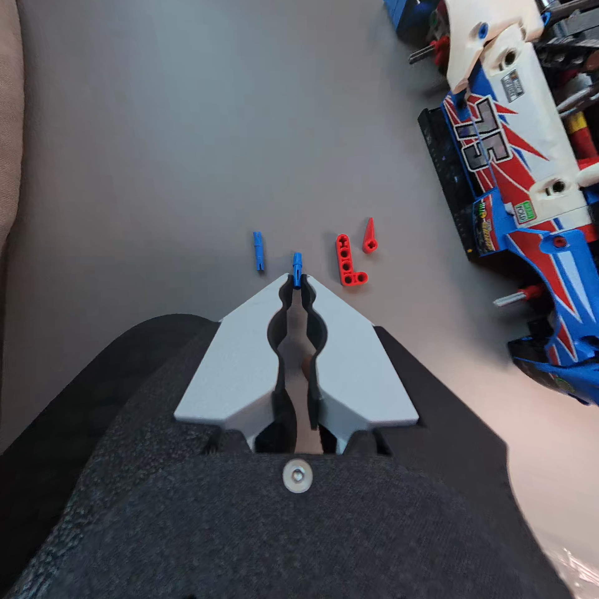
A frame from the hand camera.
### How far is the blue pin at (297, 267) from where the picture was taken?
About 0.150 metres from the camera.

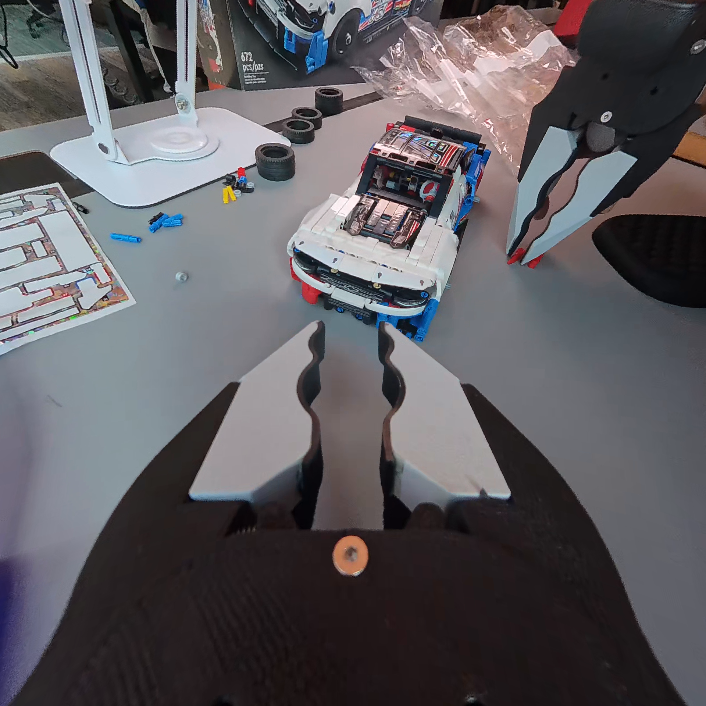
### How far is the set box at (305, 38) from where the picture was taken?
About 0.465 metres from the camera.

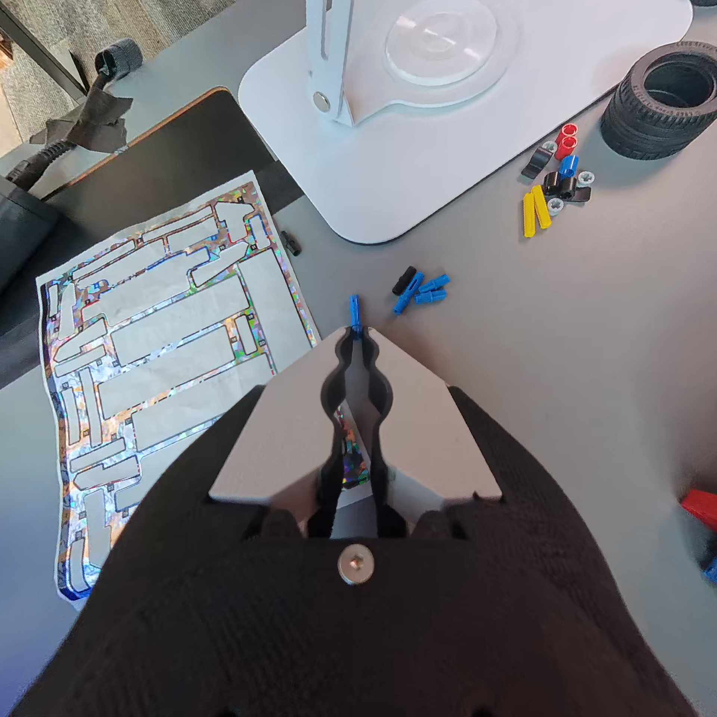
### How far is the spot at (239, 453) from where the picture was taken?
About 0.073 metres from the camera.

